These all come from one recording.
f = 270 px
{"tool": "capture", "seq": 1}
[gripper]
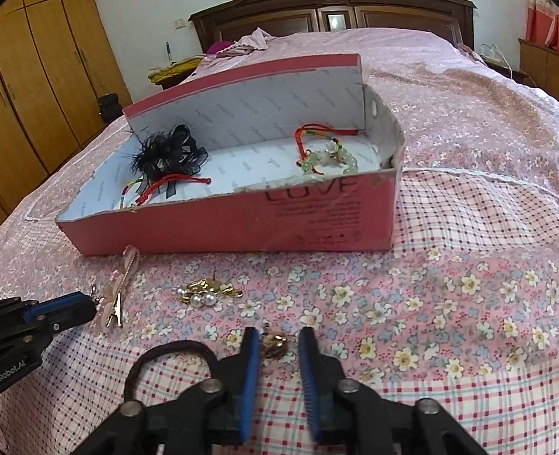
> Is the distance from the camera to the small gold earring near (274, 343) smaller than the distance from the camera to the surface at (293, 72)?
Yes.
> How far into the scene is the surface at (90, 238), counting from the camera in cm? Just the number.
18.2
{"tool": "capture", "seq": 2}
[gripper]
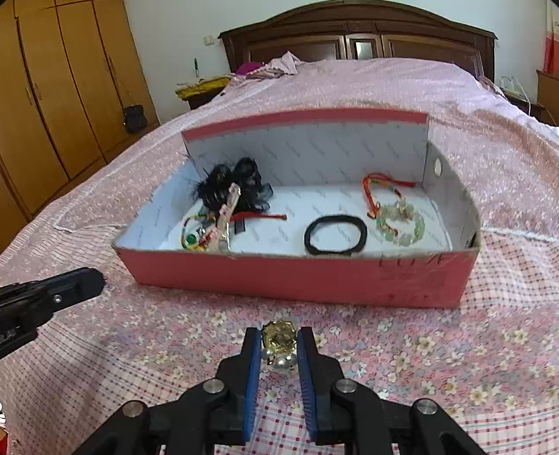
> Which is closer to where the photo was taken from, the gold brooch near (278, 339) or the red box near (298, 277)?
gold brooch
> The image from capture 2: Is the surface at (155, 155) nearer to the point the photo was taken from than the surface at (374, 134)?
No.
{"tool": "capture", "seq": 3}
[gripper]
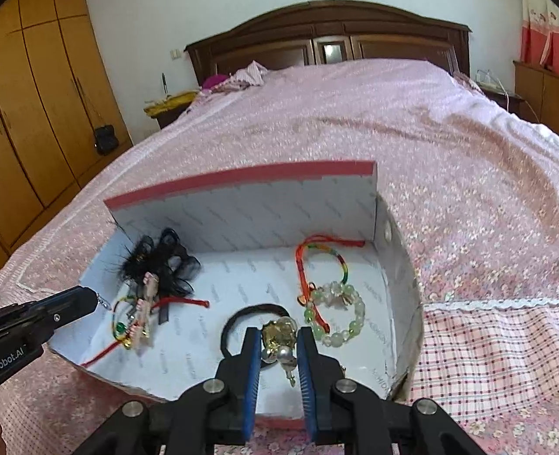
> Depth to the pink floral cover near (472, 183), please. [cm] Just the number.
28.1
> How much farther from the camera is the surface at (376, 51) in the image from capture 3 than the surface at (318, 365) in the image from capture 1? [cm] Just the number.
133.1
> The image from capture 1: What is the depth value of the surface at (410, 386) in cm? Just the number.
8.1
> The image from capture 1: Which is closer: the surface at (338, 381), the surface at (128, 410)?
surface at (128, 410)
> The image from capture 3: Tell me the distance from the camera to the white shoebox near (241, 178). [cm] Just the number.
21.3
